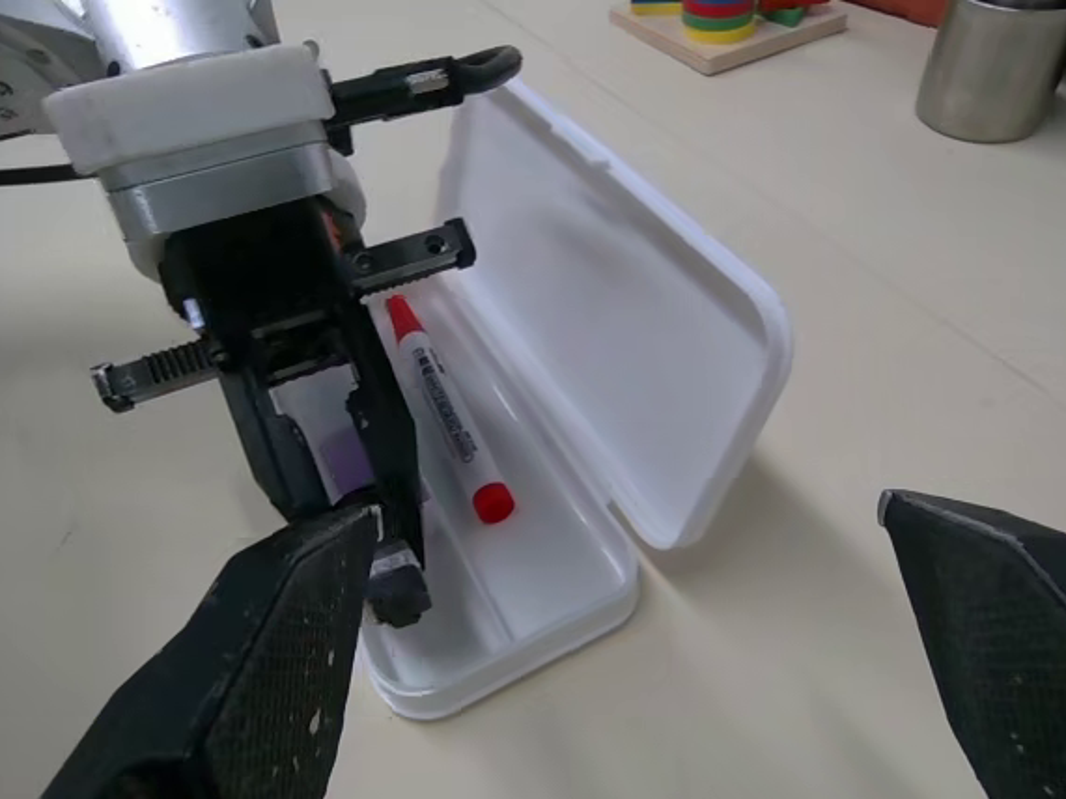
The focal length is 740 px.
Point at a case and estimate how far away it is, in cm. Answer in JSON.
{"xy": [615, 350], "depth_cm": 24.0}
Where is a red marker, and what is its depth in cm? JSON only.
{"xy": [478, 471], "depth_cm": 26.1}
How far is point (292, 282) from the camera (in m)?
0.182
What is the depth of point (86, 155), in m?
0.141
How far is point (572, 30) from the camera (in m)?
0.541
